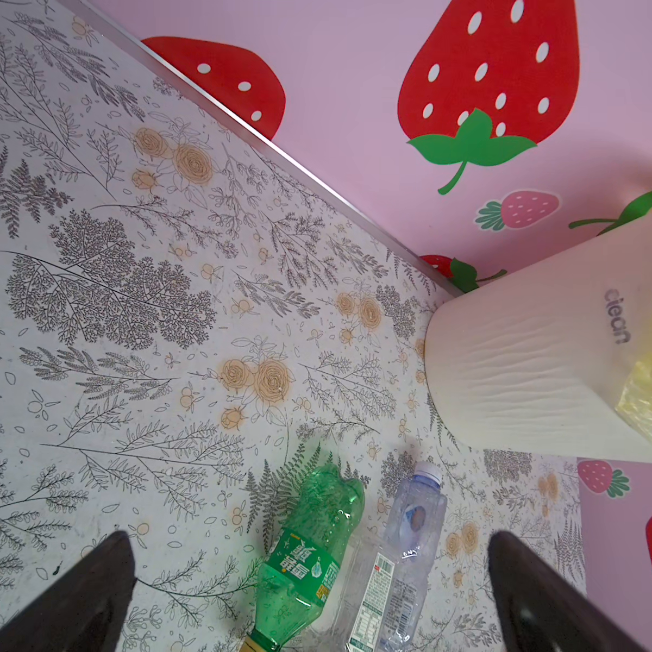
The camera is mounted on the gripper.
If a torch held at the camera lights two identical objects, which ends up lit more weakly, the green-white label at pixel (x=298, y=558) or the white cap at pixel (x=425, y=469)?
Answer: The white cap.
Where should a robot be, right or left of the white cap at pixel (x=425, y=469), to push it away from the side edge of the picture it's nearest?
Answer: Right.
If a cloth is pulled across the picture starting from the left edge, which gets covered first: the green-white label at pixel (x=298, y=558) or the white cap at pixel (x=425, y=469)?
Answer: The green-white label.
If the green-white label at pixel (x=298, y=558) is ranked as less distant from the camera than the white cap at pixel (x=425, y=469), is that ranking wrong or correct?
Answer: Correct.
